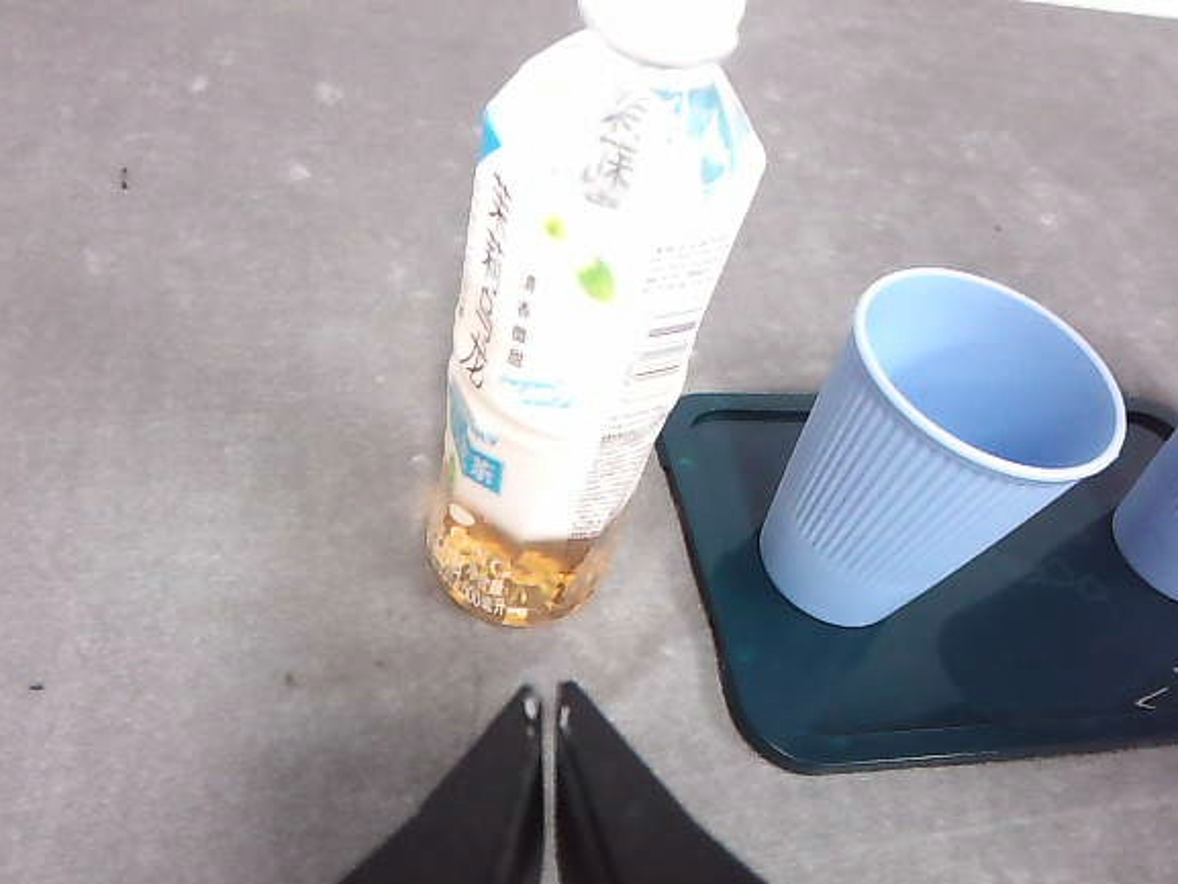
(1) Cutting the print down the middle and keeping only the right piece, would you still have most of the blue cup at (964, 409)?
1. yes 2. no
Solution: 1. yes
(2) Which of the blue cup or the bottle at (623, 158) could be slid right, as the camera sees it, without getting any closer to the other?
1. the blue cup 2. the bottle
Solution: 1. the blue cup
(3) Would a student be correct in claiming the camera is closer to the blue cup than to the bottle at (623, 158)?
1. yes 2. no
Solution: 2. no
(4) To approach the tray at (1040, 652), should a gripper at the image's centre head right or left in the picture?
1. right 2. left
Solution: 1. right
